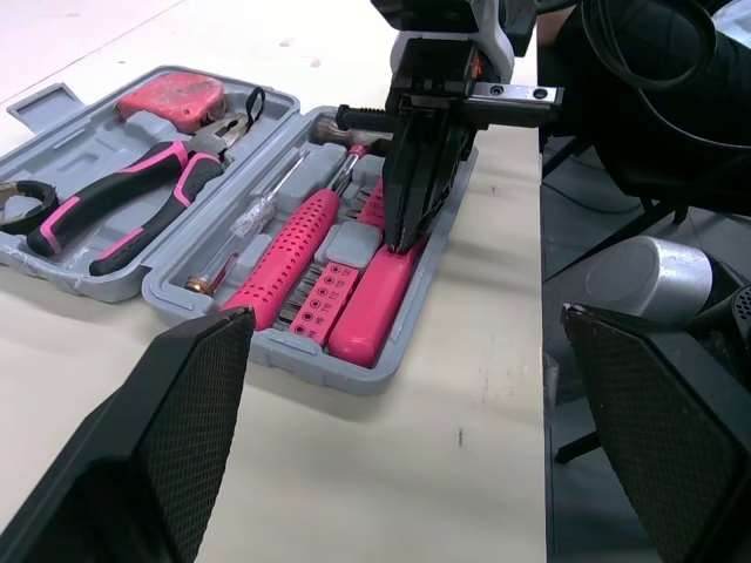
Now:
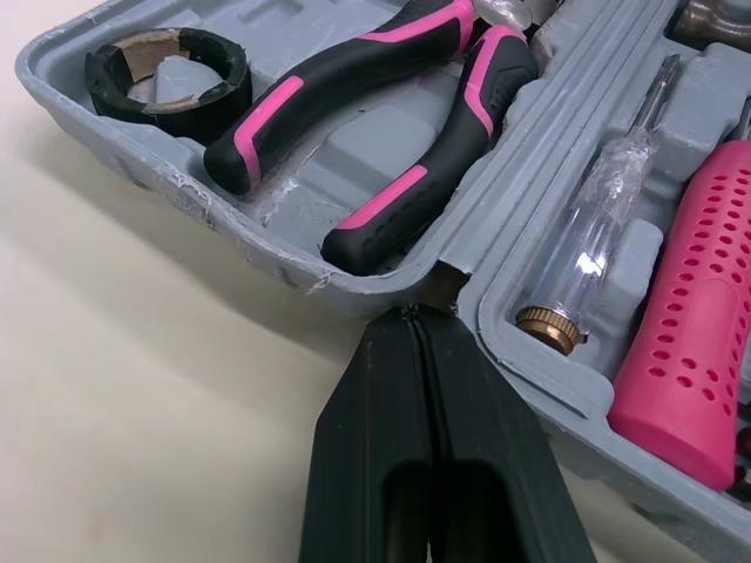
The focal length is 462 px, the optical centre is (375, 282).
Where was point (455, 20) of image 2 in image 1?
[173, 154]
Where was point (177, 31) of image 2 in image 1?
[15, 183]
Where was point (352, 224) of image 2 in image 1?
[101, 257]
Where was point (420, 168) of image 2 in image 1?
[141, 228]
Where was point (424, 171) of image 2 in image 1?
[142, 229]
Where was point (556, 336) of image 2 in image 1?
[198, 288]
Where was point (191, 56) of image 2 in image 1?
[26, 194]
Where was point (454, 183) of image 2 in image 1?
[159, 232]
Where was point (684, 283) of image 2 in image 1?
[263, 256]
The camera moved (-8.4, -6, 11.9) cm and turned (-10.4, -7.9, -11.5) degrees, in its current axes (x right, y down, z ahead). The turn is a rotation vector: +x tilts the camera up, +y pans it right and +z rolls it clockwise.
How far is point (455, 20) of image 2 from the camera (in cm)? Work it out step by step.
In image 1: (173, 154)
Lens distortion: small
With the camera's turn undone = (173, 154) rotated by (10.4, 7.9, 11.5) degrees = (271, 33)
Shift in x = 271 - 455 = -184 px
Pixels from centre = 271 - 375 = -104 px
Depth = (focal length * move right - pixels from centre * move ahead) / shift = (462 * (-8.4) - (-104) * 11.9) / (-184) = (-3880.8 - (-1237.6)) / (-184) = -2643.2 / (-184) = 14.4 cm
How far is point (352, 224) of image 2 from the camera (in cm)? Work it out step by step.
In image 1: (101, 257)
Lens distortion: small
With the camera's turn undone = (101, 257) rotated by (10.4, 7.9, 11.5) degrees = (191, 129)
Shift in x = 191 - 352 = -161 px
Pixels from centre = 191 - 375 = -184 px
Depth = (focal length * move right - pixels from centre * move ahead) / shift = (462 * (-8.4) - (-184) * 11.9) / (-161) = (-3880.8 - (-2189.6)) / (-161) = -1691.2 / (-161) = 10.5 cm
